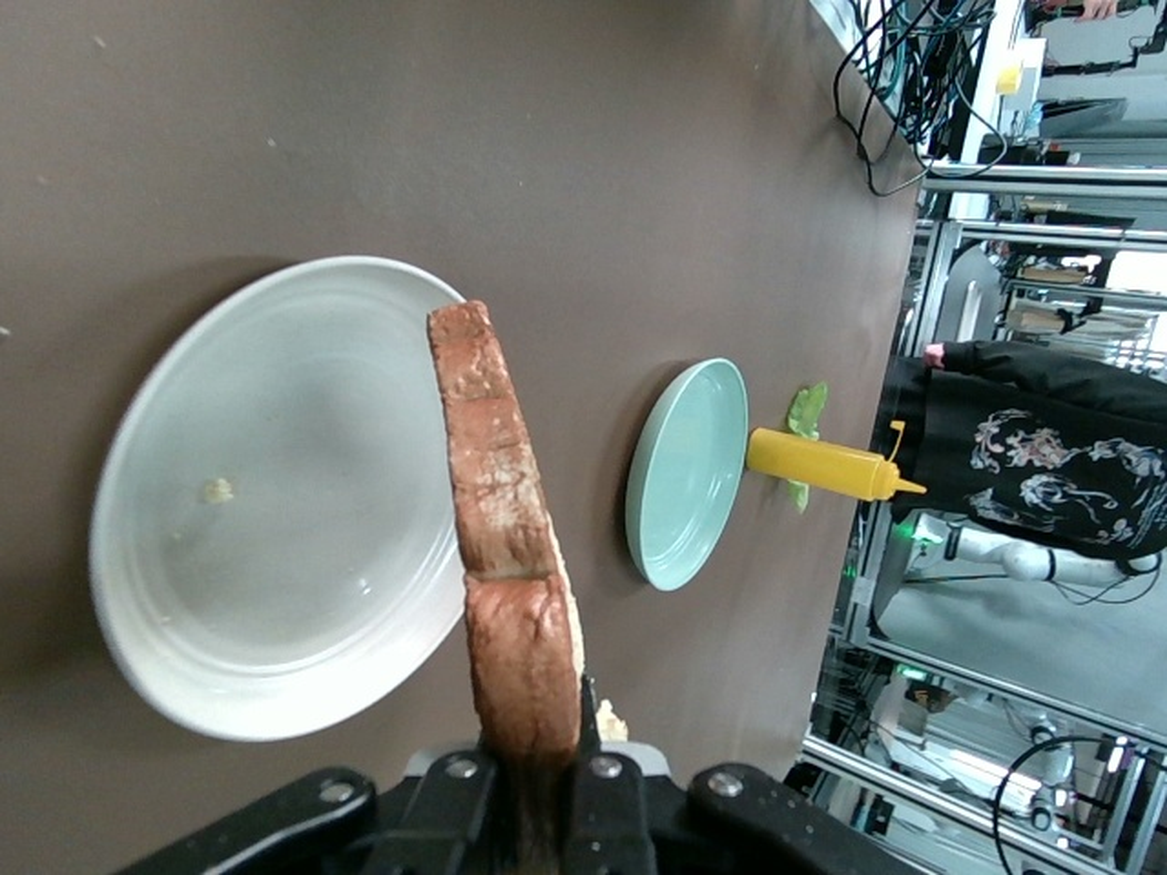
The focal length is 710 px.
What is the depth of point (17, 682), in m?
0.221
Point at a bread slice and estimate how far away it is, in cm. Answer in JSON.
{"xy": [524, 638], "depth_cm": 11.7}
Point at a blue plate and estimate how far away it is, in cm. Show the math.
Position in the image: (690, 451)
Edges: (649, 582), (723, 360)
Size in the image = √((723 - 649)² + (582 - 360)²) = 234 px
Physical size ≈ 19.1 cm
Depth = focal length · physical size / size in the image = 710 · 19.1 / 234 = 58.0 cm
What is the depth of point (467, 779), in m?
0.114
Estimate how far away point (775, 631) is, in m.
1.075
